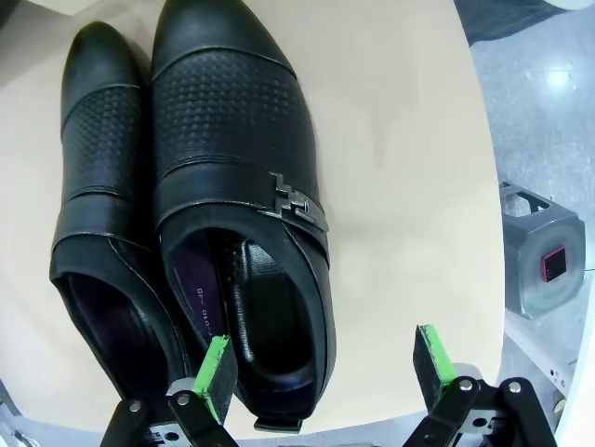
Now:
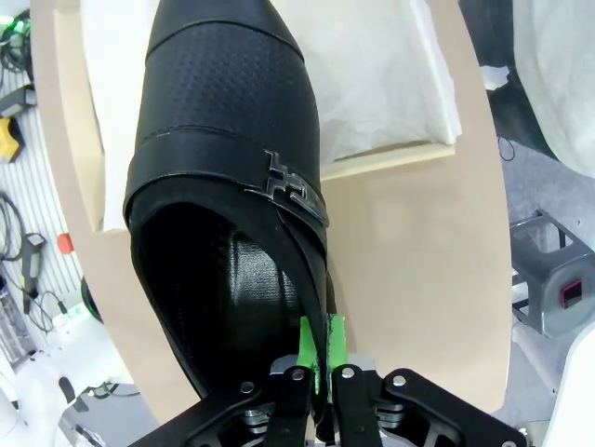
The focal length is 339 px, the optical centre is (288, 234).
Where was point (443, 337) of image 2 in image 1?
[358, 215]
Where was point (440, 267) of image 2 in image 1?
[331, 72]
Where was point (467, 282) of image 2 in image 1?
[387, 99]
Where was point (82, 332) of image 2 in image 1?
out of view
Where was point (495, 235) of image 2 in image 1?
[423, 19]
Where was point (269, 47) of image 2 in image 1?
moved
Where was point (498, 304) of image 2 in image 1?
[457, 147]
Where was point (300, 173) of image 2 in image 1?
on the gripper
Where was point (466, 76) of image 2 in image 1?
out of view
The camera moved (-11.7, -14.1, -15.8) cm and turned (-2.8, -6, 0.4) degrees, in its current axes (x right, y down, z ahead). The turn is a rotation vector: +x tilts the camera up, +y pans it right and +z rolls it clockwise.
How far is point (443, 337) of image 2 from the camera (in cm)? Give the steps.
In image 1: (358, 215)
Lens distortion: too large to triangulate
Depth: about 35.4 cm
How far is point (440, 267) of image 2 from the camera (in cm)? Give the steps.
In image 1: (331, 72)
Lens distortion: too large to triangulate
Depth: about 33.5 cm
